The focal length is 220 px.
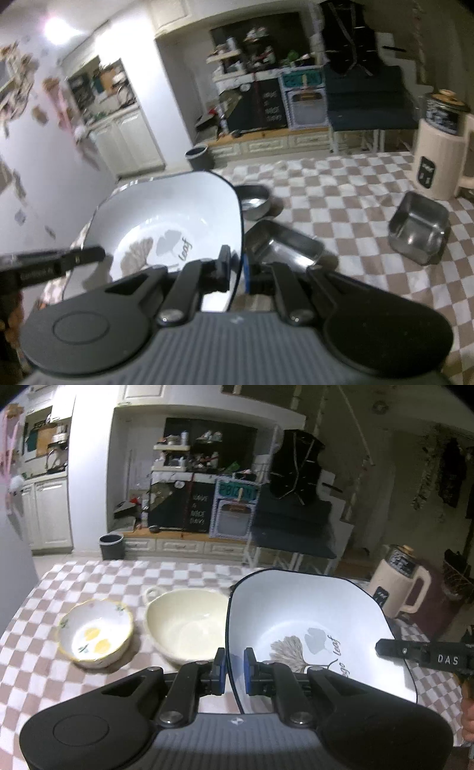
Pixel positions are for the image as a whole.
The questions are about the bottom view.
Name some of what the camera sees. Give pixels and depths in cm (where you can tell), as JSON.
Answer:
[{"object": "cream jug", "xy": [400, 586], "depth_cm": 53.9}, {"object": "small handle", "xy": [148, 595]}]

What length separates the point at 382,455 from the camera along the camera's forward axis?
1811 mm

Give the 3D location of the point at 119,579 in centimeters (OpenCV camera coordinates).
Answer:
(-29.7, -5.5, 50.5)

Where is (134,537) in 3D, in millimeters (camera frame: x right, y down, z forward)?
(-993, -612, 1924)

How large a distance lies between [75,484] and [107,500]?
1.306ft

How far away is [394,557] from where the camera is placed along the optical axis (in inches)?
21.05

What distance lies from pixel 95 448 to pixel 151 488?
0.70 meters

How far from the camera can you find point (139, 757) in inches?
1.59

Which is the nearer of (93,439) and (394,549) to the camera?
(394,549)

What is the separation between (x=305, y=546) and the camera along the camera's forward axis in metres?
1.97

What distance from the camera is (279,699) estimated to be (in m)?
0.07

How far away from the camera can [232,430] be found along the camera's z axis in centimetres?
176.1

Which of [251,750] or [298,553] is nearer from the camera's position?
[251,750]

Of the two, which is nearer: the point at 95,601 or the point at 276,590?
the point at 276,590

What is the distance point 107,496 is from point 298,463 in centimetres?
177.9

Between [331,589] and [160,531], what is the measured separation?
2095 millimetres

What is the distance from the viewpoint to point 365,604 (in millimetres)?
224

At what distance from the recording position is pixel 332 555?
1.95 metres
